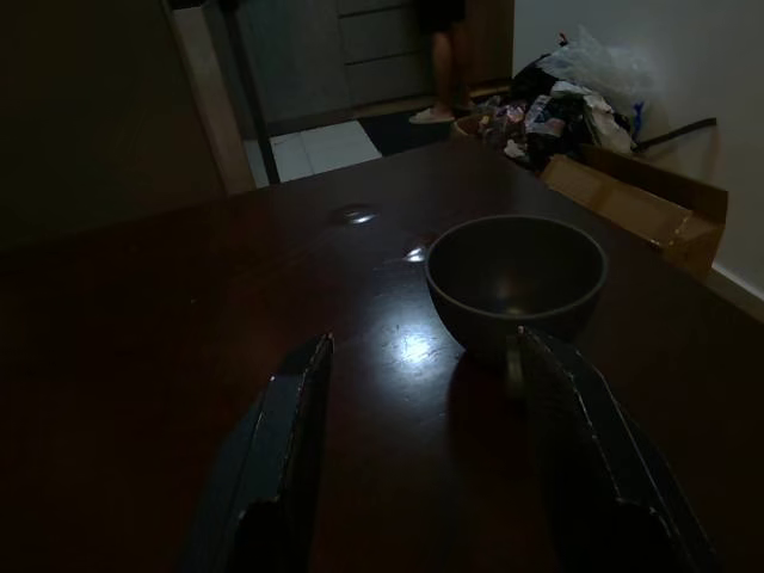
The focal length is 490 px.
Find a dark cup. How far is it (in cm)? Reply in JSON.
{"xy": [505, 273], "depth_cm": 31.1}
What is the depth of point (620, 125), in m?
1.225
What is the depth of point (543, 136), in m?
1.247
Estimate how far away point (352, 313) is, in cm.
34.9
